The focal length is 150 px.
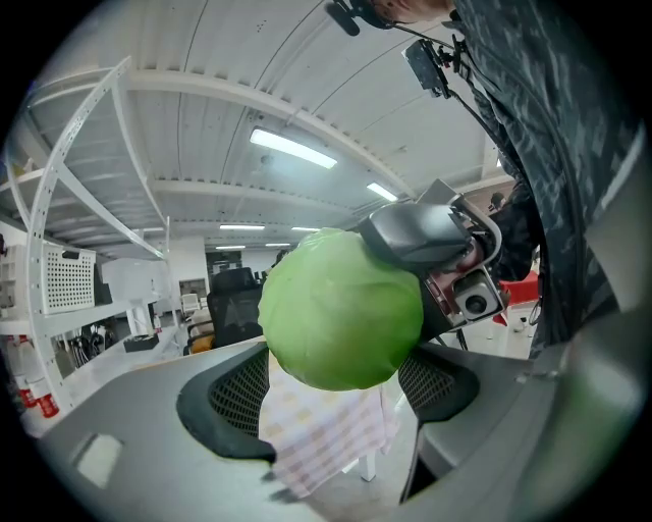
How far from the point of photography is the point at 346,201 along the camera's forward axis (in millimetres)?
4116

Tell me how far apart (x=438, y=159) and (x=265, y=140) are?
3050mm

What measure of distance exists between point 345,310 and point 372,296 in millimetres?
15

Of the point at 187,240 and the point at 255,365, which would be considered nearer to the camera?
the point at 255,365

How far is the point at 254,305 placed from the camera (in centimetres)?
105.1

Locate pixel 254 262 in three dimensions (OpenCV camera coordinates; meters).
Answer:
(-2.458, 0.063, 4.821)

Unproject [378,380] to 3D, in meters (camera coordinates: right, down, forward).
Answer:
(0.032, 0.076, 0.080)

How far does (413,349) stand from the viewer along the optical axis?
0.273ft

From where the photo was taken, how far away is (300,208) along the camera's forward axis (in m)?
4.09

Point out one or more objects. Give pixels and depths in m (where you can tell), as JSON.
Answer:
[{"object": "checked cloth", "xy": [327, 445]}, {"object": "cabbage", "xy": [341, 312], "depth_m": 0.074}]

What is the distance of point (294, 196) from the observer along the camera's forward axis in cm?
343.4

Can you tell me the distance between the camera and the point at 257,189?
2.85 metres

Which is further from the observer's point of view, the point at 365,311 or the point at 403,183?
the point at 403,183

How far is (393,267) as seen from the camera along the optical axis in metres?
0.08

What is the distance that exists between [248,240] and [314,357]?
553.7 centimetres

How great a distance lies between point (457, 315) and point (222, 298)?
4.254 ft

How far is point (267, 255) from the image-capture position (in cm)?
505.1

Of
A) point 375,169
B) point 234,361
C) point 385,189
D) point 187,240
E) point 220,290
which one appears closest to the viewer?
point 234,361
